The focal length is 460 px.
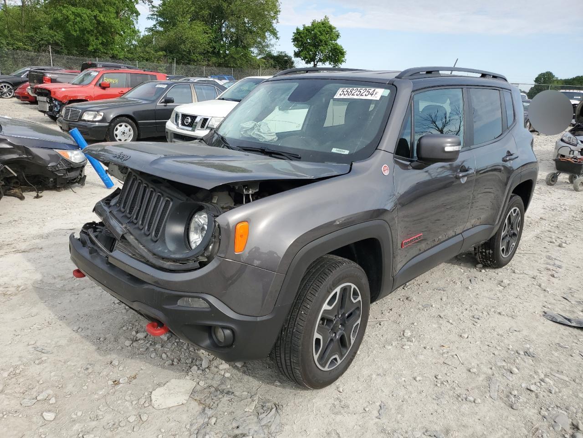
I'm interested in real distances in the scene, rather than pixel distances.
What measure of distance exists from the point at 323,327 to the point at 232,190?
0.93 meters

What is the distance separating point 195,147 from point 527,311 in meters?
3.10

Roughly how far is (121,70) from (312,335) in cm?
1398

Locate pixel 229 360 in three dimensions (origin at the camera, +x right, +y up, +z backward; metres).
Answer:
(-0.32, -0.73, -2.37)

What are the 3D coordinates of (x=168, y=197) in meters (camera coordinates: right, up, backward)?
(-0.68, 0.12, -2.56)

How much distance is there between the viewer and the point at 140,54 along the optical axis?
39.8 metres

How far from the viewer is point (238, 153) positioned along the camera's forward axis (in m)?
3.11

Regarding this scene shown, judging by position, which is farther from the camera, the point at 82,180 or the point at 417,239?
the point at 82,180

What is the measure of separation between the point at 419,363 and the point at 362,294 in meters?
0.76

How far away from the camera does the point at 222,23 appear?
49.1m

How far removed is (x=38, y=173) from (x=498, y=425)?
242 inches

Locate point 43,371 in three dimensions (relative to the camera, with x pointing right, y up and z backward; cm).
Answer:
(-154, -95, -286)

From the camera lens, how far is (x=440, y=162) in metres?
3.26

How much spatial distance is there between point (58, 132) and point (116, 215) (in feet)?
16.3

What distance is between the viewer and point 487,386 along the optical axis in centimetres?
295

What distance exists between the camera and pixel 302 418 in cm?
259

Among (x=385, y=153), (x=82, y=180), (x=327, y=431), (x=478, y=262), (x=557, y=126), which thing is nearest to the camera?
(x=327, y=431)

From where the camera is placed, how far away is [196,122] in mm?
8805

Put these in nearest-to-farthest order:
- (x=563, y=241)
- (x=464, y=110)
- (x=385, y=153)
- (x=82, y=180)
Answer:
(x=385, y=153) < (x=464, y=110) < (x=563, y=241) < (x=82, y=180)

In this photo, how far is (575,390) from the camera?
9.66 ft

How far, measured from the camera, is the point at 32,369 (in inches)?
113

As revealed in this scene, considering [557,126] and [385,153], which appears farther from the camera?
[557,126]
